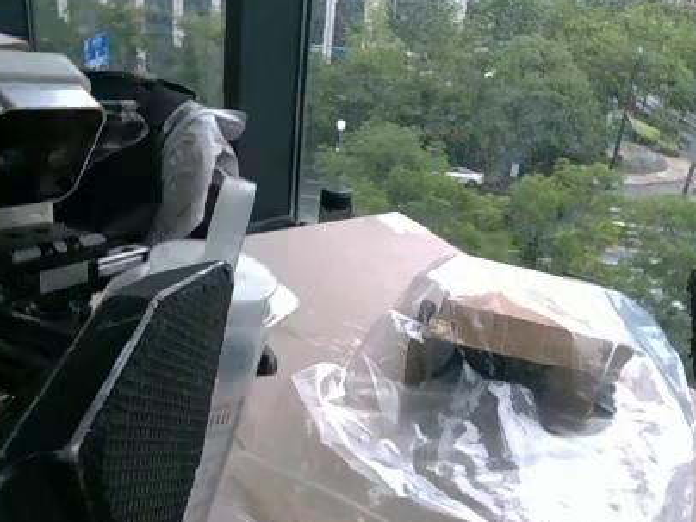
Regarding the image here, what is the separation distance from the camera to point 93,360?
0.233ft

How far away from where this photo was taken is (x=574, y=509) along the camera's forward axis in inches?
15.21

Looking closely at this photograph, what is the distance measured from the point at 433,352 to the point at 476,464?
0.094 metres

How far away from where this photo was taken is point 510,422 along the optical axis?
44.6cm

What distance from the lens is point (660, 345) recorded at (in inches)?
20.19

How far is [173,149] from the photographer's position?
1052mm

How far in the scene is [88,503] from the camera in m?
0.064

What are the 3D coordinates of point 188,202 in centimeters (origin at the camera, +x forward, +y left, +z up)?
(104.6, 23.9, 8.8)

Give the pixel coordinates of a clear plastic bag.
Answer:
[509,397]

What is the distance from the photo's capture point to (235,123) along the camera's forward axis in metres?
1.149

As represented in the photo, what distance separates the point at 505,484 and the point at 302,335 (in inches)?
10.06

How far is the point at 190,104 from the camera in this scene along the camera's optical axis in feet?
3.653

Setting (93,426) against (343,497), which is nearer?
(93,426)

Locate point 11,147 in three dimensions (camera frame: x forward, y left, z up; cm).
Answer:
(22.3, 10.7, 3.6)

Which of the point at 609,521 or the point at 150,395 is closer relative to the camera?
the point at 150,395

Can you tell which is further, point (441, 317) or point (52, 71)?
point (441, 317)

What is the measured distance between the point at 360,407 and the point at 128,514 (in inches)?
15.83

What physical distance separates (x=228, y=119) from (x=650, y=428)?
2.828 feet
